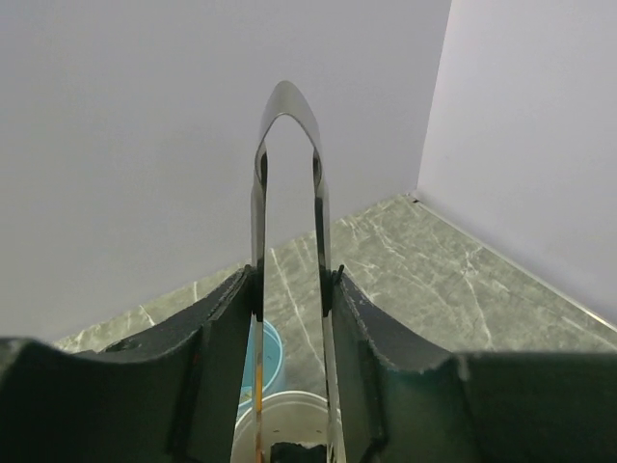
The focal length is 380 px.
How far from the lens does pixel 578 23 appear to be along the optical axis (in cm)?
49.7

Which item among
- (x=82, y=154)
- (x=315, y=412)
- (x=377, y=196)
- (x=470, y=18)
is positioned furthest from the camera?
(x=377, y=196)

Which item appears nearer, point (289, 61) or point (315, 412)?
point (315, 412)

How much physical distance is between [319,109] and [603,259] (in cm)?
50.0

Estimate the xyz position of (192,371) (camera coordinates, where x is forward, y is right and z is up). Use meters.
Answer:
(0.073, -0.022, -0.027)

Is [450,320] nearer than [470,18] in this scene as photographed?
Yes

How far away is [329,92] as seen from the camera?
593mm

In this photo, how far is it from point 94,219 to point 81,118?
0.443 feet

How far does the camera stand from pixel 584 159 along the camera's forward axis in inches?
21.55

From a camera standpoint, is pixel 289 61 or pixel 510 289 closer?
pixel 289 61

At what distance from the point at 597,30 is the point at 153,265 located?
0.695 m

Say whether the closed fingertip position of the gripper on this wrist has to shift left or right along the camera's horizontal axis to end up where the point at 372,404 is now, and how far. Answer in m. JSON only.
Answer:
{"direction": "right", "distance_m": 0.017}

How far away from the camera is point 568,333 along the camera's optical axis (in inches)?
21.57

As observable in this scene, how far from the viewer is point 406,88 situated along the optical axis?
0.682 m

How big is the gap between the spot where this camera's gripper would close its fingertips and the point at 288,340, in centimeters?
42.0

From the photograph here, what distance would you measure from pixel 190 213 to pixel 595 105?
59.5 centimetres

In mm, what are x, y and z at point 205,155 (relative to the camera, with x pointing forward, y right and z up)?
(538, -145, 112)

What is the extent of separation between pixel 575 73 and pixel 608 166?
0.138 meters

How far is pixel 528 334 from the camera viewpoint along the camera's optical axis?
54.7 centimetres

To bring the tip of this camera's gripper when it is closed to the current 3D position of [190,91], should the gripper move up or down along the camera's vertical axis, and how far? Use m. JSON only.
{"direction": "up", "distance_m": 0.199}

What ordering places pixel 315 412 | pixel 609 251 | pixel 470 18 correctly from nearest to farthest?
pixel 315 412 → pixel 609 251 → pixel 470 18

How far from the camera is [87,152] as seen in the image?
1.475 feet

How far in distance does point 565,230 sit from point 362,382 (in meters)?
0.679

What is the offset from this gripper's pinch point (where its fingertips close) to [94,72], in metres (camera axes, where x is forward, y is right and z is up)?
(0.262, -0.228, 0.195)

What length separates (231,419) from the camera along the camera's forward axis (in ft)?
0.363

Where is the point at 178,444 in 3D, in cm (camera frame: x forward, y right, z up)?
(7.1, -2.4, -4.0)

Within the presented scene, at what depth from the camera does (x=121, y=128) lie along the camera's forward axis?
0.457m
